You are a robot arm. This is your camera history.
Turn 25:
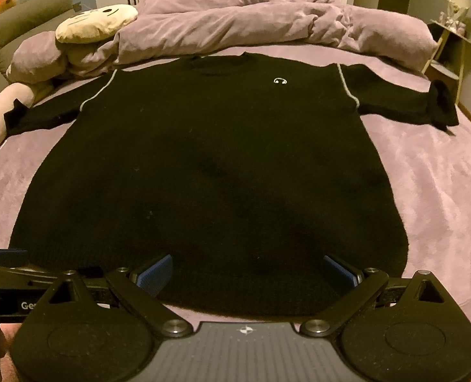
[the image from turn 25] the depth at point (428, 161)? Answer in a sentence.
Its depth is about 30.3 cm.
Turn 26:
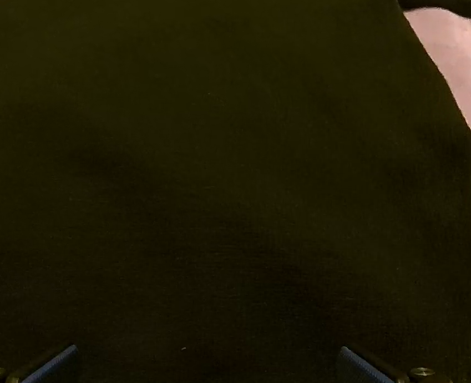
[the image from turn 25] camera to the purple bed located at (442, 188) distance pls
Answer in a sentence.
The depth is 27.0 cm.
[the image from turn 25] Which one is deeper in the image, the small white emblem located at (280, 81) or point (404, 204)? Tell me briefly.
Farther: the small white emblem located at (280, 81)
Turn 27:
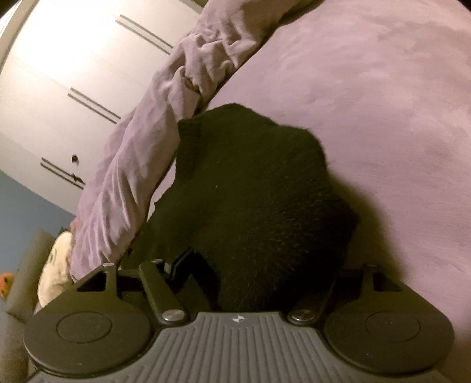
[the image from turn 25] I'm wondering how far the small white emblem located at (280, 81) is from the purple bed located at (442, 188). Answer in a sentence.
The distance is about 37.7 cm.
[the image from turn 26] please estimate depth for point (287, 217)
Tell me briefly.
Looks like 20.5 cm.
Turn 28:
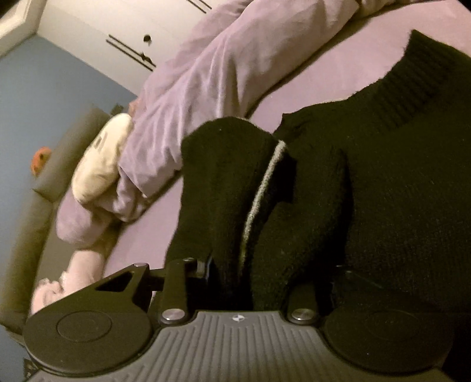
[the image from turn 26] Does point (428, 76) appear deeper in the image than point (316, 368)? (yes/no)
Yes.
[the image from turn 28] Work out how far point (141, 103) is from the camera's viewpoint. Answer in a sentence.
The depth is 71.5 cm.
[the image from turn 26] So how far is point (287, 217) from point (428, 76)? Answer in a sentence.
My estimate is 14.5 cm.
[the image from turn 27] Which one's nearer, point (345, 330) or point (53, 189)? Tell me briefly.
point (345, 330)
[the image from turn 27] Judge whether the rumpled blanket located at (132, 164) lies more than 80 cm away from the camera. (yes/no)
No.
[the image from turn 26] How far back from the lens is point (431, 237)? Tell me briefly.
19.3 cm from the camera.
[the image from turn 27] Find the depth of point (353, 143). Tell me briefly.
13.7 cm.
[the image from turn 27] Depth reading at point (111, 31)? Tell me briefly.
Close to 126.1 cm.
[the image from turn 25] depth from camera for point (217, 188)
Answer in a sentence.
That's 28.5 cm.
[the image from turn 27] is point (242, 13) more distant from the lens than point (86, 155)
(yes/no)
No.
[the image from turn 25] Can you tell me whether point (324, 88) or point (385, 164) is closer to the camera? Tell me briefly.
Point (385, 164), I think.
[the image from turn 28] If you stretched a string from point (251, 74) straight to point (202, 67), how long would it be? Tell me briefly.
10.3 cm or so.
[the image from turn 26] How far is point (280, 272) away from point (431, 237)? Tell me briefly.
Somewhere around 8.0 cm.
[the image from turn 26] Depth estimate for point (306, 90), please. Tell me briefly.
Estimated at 25.9 cm.
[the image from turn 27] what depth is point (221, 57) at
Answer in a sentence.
The camera is 41.9 cm from point (221, 57).
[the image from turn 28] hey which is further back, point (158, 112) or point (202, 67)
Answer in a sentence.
I think point (158, 112).
